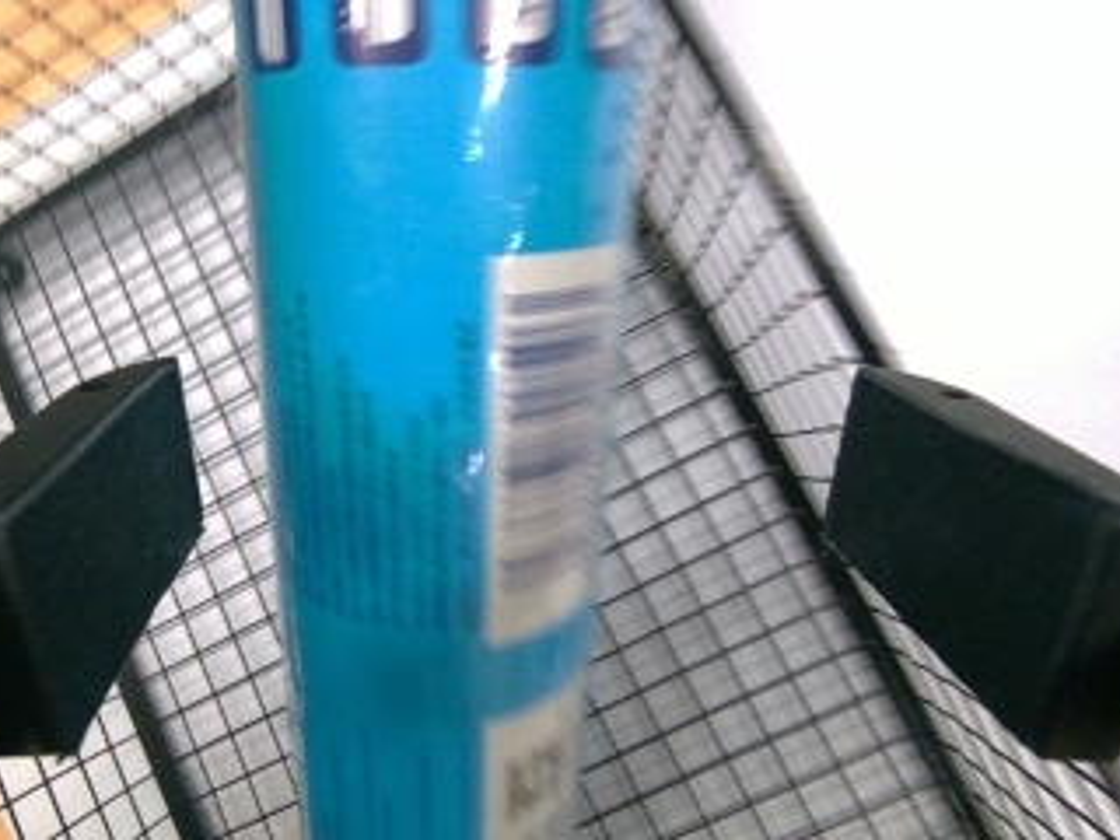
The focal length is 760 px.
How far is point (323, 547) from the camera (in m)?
0.115
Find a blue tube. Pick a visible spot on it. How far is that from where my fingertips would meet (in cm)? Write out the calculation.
Where the fingertips would meet: at (495, 387), depth ≈ 10.8 cm
Blue tube: at (446, 404), depth ≈ 10.5 cm
Ahead = object depth - fingertip depth = 10.5 - 10.8 = -0.3 cm
Right of the fingertips ≈ -0.7 cm
Down from the fingertips ≈ 0.2 cm
Distance = √(ahead² + right² + down²) = √((-0.3)² + (-0.7)² + 0.2²) = 0.8 cm
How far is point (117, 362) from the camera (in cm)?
24.6
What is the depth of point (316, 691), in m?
0.122
